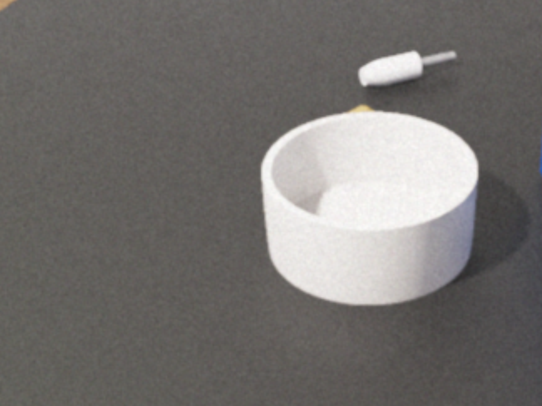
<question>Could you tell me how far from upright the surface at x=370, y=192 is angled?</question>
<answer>~90°.</answer>
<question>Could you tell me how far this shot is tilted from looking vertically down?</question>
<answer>~56°.</answer>
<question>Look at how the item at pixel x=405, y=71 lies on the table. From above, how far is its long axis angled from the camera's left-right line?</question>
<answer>~21°.</answer>
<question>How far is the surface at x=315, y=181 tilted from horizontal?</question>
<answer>~87°.</answer>
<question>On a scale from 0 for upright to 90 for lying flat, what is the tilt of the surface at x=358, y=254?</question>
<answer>~1°.</answer>
